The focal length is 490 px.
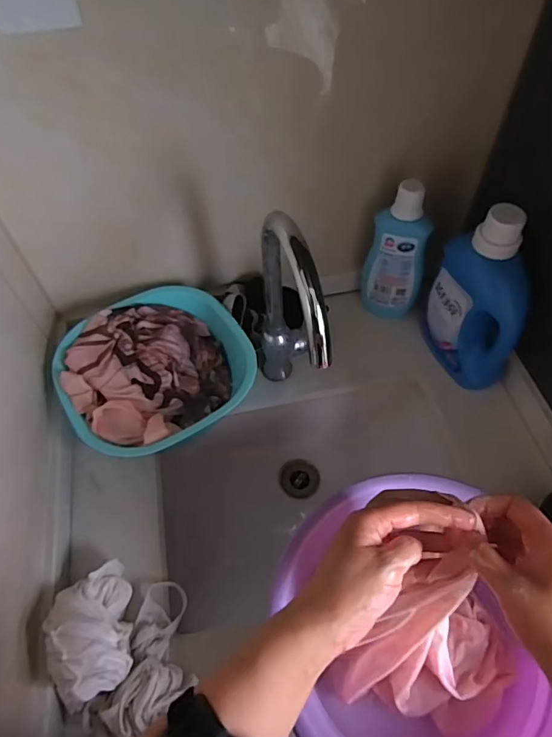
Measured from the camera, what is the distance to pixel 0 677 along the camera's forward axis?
1.547 ft

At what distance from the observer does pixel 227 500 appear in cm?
83.4

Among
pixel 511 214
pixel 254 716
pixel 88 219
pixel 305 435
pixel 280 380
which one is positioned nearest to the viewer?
pixel 254 716

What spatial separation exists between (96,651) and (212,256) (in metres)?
0.578

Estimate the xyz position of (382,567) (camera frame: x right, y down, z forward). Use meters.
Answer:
(0.073, 0.137, 0.332)

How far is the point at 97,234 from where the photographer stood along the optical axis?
29.22 inches

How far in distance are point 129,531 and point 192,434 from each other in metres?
0.181

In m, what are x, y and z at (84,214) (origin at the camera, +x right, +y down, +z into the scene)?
(-0.282, -0.226, 0.717)

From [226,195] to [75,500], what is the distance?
1.655ft

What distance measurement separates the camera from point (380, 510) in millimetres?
370

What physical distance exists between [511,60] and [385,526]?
637mm

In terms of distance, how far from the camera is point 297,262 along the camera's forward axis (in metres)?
0.473

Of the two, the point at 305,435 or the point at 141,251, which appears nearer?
the point at 141,251

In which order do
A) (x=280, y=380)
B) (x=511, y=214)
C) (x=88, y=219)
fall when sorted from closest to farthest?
1. (x=511, y=214)
2. (x=88, y=219)
3. (x=280, y=380)

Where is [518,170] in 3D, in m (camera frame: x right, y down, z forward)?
(0.338, -0.276, 0.681)

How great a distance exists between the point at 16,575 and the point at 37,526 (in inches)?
2.97

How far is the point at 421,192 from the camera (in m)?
0.687

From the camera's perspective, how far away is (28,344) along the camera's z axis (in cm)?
70.6

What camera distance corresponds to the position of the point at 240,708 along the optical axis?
0.303m

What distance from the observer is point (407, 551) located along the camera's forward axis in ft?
1.151

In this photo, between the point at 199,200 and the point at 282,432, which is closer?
the point at 199,200

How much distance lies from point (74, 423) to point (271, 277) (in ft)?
1.088

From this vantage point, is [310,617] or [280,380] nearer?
[310,617]
